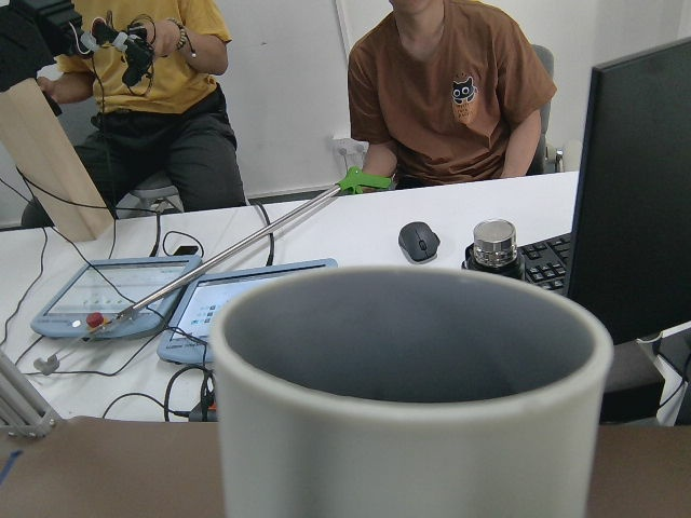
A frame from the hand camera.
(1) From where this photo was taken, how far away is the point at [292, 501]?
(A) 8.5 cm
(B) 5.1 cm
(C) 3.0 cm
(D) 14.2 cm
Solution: (A) 8.5 cm
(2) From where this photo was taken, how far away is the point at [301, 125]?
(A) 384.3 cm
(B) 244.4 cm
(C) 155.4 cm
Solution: (B) 244.4 cm
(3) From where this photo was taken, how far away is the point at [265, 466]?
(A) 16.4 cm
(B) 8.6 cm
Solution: (B) 8.6 cm
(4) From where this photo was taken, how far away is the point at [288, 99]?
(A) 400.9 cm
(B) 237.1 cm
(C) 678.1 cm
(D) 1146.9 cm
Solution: (B) 237.1 cm
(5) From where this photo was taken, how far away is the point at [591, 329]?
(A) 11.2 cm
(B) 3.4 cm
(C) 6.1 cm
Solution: (A) 11.2 cm
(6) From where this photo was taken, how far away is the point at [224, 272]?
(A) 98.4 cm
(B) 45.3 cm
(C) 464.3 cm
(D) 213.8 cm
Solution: (A) 98.4 cm
